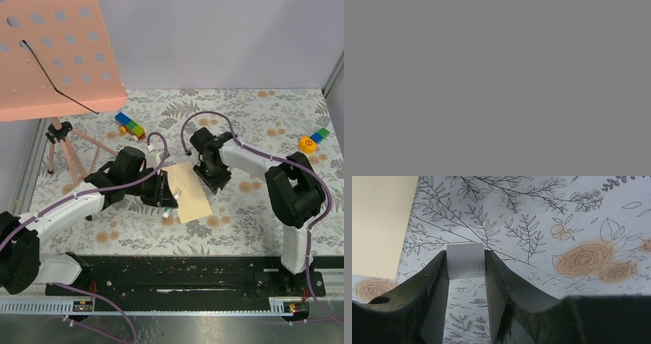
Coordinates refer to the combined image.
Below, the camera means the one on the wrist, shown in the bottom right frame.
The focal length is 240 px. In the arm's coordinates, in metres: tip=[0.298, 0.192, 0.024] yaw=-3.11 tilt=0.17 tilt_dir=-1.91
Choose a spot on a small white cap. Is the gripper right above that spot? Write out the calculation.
Small white cap: pixel (464, 263)
Going straight down, the gripper lands at: (466, 254)
Error right in the image ≈ -0.002 m
Error up in the image ≈ 0.006 m, ignoring height (the point only appears below the landing spot because of the viewpoint)
Image right, in the arm's axes = (cos(yaw), sin(yaw)) = (cos(-3.11), sin(-3.11)) = (-1.000, -0.032)
Image up, in the arm's axes = (-sin(yaw), cos(yaw)) = (0.032, -1.000)
Move = error right * image right + error up * image up = -0.002 * (-1.000, -0.032) + 0.006 * (0.032, -1.000) = (0.002, -0.006) m
Goal = tip + move = (0.298, 0.192) + (0.002, -0.006) = (0.300, 0.186) m
Length of the move = sqrt(0.002^2 + (-0.006)^2) = 0.006 m
Lined up (within 0.02 m)? 0.006 < 0.02, so yes
